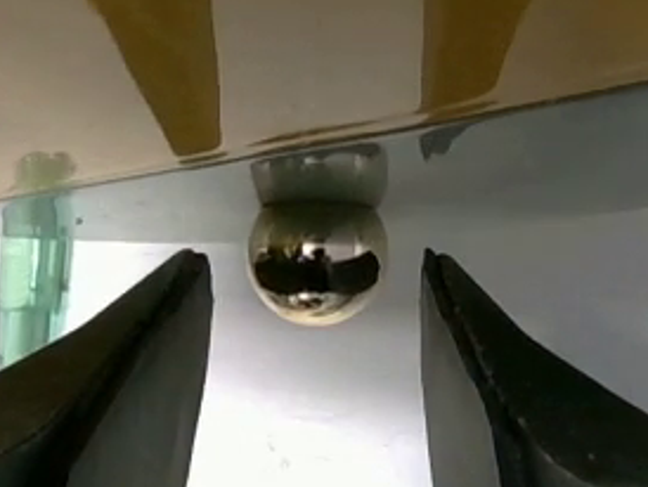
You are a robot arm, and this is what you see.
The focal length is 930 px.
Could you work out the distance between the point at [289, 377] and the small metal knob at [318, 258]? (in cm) Roughly 9 cm in a straight line.
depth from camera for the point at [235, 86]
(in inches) Depth: 4 in.
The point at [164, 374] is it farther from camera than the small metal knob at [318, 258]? no
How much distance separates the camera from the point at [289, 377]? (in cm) Looks like 23 cm.
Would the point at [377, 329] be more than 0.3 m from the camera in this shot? no
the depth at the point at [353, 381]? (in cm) Maybe 22 cm.
